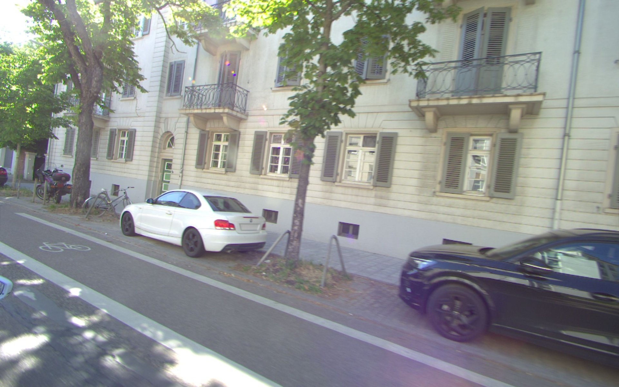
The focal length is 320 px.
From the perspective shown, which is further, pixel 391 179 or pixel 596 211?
pixel 391 179

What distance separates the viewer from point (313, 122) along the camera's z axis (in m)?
5.77

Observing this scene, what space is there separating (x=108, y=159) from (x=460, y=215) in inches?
720

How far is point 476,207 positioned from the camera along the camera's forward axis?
28.7 ft

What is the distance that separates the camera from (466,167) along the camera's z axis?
29.2 feet

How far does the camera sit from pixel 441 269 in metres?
4.23

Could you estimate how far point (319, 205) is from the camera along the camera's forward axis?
11136 mm

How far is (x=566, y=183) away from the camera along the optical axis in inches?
306

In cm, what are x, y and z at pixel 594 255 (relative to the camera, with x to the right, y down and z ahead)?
(380, 68, 427)

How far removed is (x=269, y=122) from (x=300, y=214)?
722 centimetres

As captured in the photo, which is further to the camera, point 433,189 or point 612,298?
point 433,189

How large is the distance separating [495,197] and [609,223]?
7.76 ft

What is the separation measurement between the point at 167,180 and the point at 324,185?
9.26 metres

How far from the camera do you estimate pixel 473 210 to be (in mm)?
8759

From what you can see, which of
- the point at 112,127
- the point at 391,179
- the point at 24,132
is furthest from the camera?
the point at 112,127

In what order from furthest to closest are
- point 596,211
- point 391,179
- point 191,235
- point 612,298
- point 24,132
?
point 24,132, point 391,179, point 596,211, point 191,235, point 612,298

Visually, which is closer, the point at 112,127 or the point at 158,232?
the point at 158,232

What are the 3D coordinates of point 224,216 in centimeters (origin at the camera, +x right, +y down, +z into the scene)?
(-180, 29, 662)

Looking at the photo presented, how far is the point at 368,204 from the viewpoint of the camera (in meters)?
10.3

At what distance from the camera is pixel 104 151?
18247 mm

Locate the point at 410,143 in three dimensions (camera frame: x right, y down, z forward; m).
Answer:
(3.05, -1.72, 9.72)

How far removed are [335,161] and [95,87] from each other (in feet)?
26.4

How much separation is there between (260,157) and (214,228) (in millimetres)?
6341
